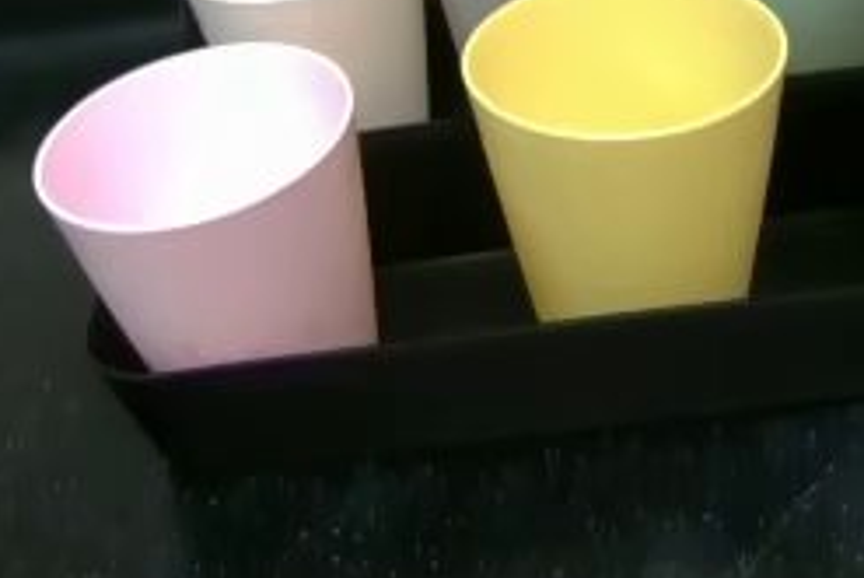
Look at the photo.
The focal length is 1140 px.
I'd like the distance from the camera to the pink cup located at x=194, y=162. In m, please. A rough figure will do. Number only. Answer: 0.31
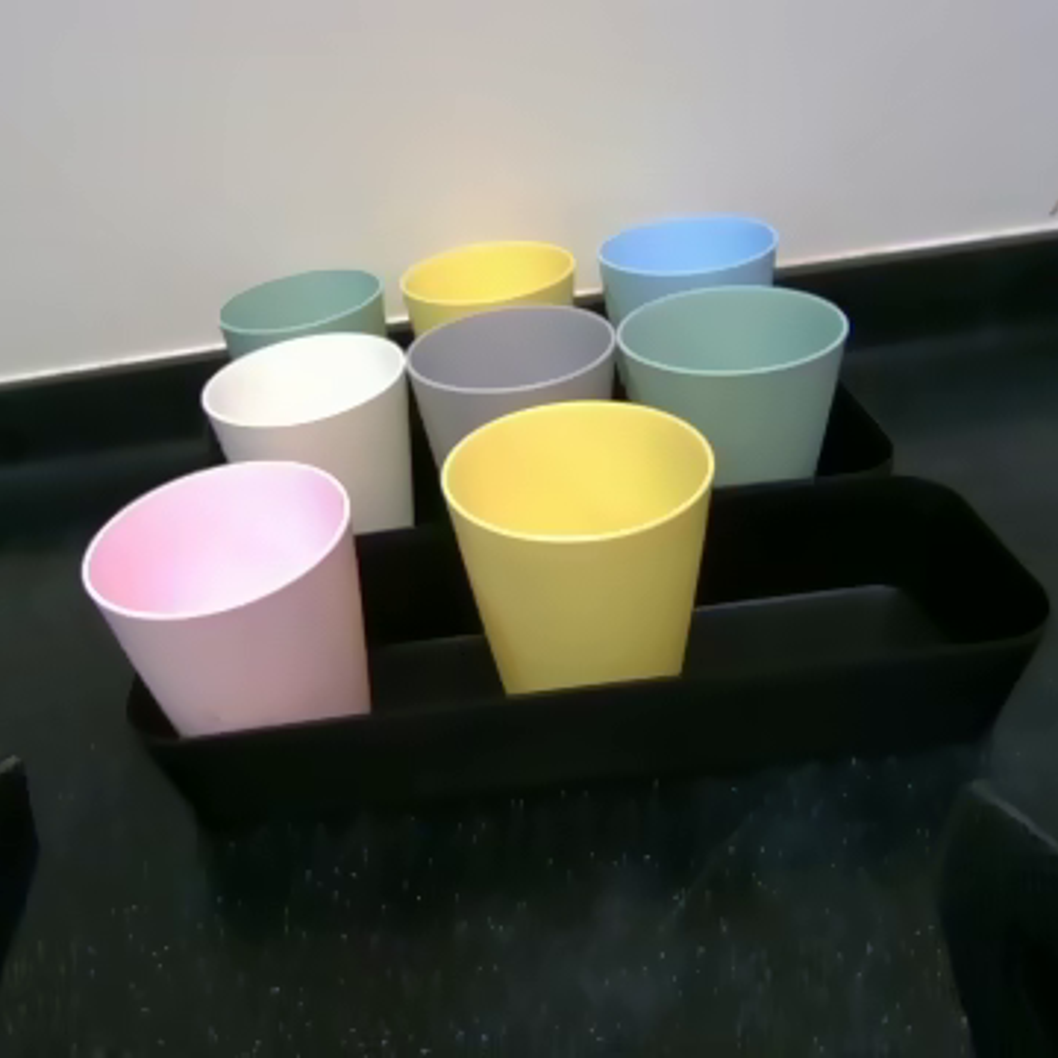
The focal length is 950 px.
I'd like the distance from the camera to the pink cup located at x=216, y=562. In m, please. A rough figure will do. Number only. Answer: 0.31
